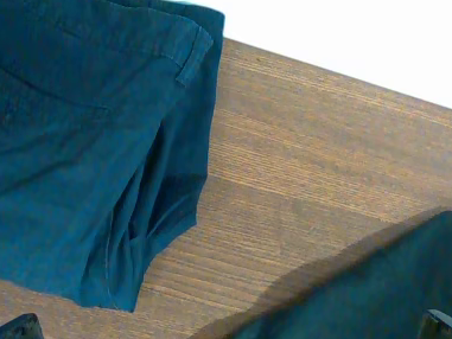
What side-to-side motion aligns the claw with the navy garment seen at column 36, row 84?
left 147 mm
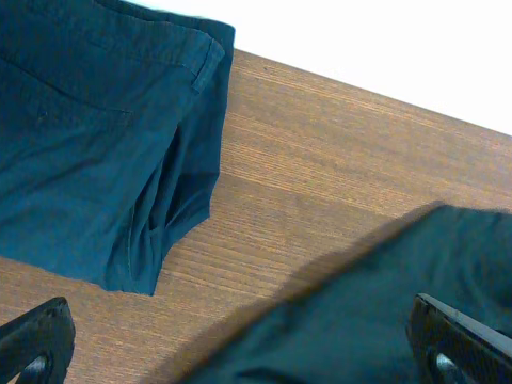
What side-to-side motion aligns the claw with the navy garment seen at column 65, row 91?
left 147 mm
